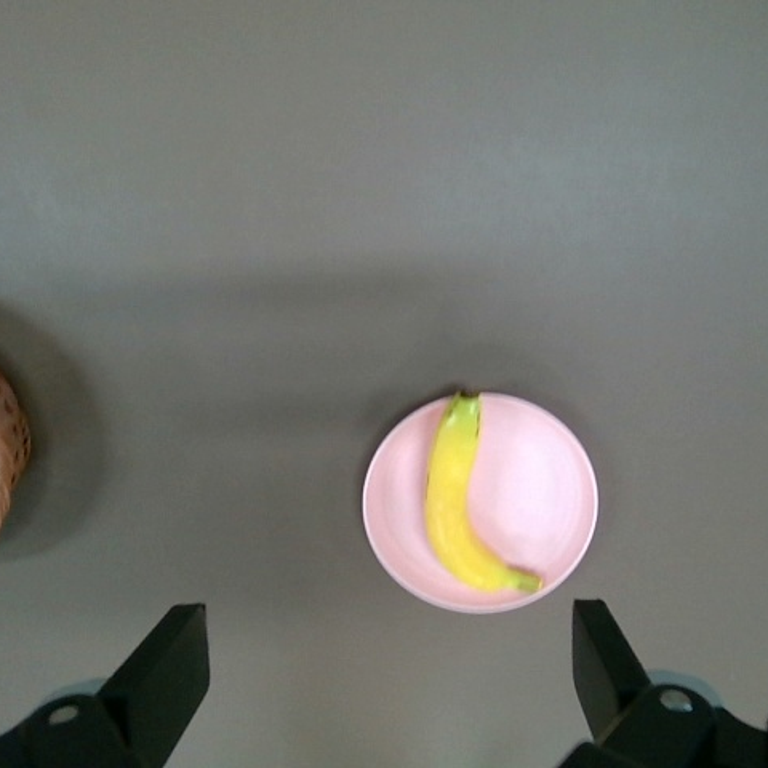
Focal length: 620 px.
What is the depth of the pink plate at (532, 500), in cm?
52.2
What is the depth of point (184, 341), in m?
0.518
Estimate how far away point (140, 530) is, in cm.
56.2
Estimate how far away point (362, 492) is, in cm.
54.5
